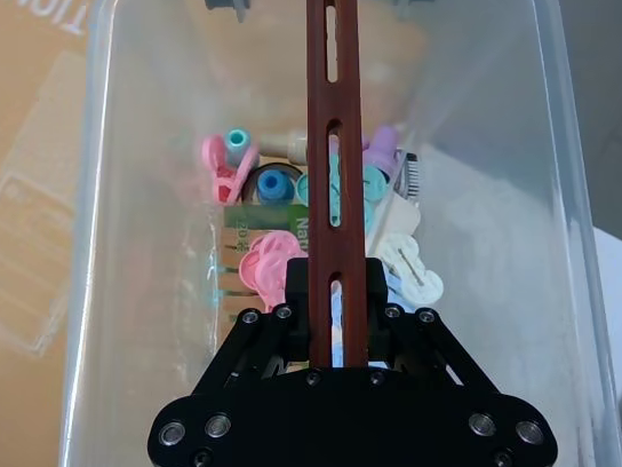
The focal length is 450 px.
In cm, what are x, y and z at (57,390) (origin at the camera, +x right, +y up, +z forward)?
(-28.5, -17.7, 49.8)

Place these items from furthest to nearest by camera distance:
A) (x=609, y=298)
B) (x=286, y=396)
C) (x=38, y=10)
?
(x=38, y=10), (x=609, y=298), (x=286, y=396)

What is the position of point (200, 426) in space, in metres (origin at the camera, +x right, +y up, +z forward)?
(-0.027, -0.047, 0.110)

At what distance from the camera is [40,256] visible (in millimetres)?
502

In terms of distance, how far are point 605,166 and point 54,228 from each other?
59.6cm

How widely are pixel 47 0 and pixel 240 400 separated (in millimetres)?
589

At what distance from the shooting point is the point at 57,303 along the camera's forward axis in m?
0.501

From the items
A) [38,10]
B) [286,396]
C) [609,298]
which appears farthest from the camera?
[38,10]

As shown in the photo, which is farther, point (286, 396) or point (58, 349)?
point (58, 349)

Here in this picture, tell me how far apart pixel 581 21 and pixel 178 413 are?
53.0cm

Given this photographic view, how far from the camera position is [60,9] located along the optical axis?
0.513 m

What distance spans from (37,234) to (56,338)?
0.120 metres

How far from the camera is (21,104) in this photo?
510 millimetres

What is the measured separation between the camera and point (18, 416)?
0.498 m

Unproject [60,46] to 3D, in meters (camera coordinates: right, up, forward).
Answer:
(-0.293, 0.218, 0.510)

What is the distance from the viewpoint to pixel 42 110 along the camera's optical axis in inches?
19.98

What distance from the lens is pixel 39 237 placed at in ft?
1.651

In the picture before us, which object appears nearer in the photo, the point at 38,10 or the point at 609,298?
the point at 609,298

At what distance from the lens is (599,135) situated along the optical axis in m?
0.457

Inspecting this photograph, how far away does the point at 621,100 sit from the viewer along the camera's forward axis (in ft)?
1.494

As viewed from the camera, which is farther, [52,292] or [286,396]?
[52,292]

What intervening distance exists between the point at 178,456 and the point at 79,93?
0.514 metres

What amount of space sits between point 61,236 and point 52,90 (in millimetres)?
169
